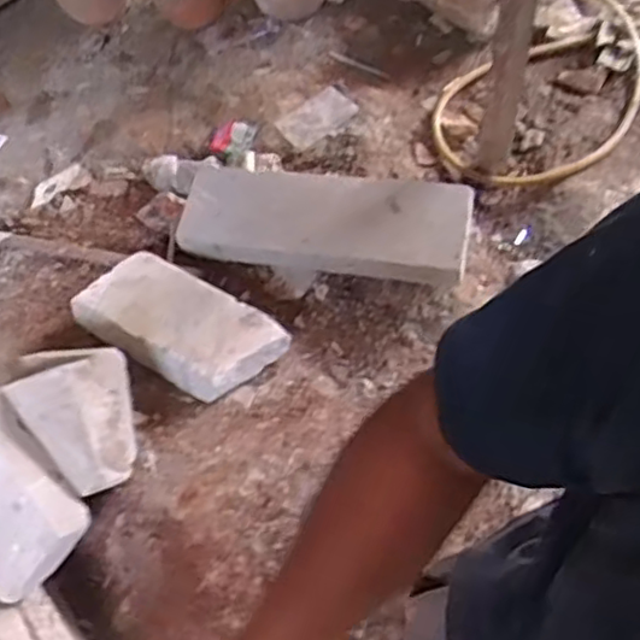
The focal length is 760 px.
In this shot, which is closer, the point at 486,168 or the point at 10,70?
the point at 486,168

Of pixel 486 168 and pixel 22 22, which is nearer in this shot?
pixel 486 168

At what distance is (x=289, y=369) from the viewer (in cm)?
146.8

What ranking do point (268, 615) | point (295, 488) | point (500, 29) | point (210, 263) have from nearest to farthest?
point (268, 615) < point (295, 488) < point (500, 29) < point (210, 263)

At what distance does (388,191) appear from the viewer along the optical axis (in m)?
1.532

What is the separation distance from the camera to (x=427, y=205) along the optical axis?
150.4cm

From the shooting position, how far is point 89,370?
117.3cm

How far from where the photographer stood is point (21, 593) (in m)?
1.131

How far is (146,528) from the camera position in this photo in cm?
124.6

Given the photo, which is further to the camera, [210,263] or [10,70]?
[10,70]

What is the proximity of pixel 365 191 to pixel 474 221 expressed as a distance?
250 millimetres

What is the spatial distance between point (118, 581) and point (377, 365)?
614 mm

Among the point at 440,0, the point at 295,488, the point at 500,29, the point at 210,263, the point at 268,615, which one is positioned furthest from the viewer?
the point at 440,0

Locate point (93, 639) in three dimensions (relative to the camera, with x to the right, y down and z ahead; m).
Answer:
(-0.381, 0.534, 1.278)

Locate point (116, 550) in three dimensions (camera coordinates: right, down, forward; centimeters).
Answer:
(-34.7, 39.0, 129.1)

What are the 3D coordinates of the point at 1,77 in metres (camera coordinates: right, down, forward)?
(-0.865, -0.659, 1.976)

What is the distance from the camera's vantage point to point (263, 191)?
59.46 inches

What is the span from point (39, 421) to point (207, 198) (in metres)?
0.598

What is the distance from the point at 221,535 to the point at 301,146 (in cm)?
92.5

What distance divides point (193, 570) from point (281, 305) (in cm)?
53.8

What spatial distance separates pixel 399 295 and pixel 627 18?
947 mm

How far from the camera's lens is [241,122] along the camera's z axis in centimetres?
182.4

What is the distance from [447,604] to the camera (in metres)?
0.639
